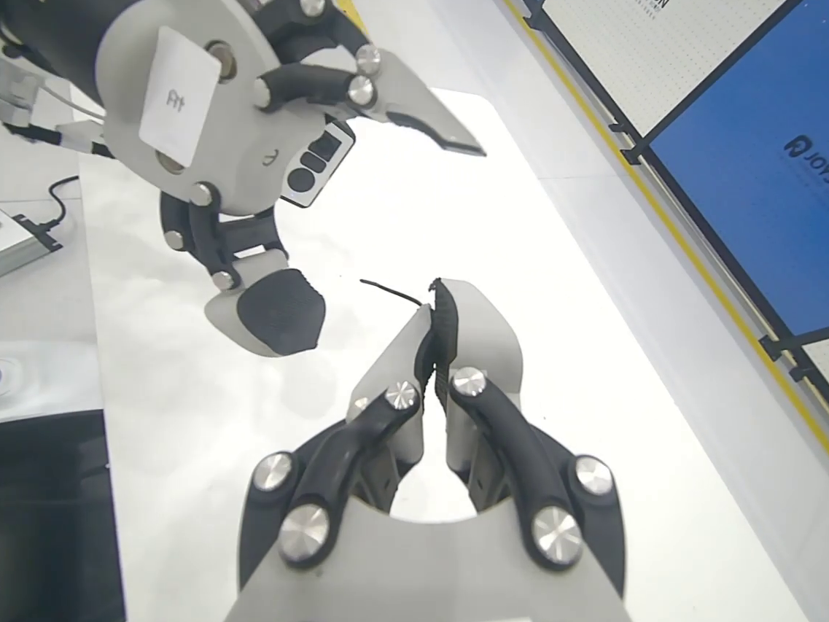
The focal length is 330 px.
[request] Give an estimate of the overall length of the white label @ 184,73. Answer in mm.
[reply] 38 millimetres.
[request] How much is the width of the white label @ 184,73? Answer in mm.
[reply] 22 millimetres.
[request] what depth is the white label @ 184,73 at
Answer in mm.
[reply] 108 millimetres.
